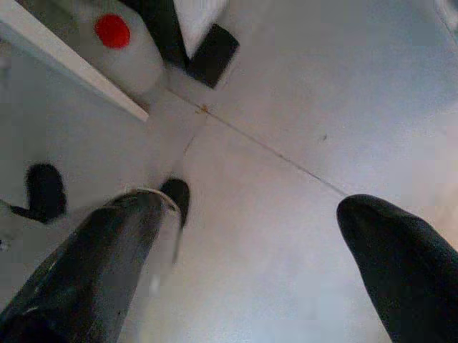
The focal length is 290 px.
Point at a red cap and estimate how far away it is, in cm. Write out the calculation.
Pixel: (111, 30)
Edge pixels: (101, 39), (125, 23)
Size in pixels = sqrt((125 - 101)**2 + (39 - 23)**2) = 29 px
True size ~ 4.0 cm
Depth = focal length * true size / size in pixels = 290 * 4.0 / 29 = 40.0 cm
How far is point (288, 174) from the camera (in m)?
0.645
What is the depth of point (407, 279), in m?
0.069
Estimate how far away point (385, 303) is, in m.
0.079
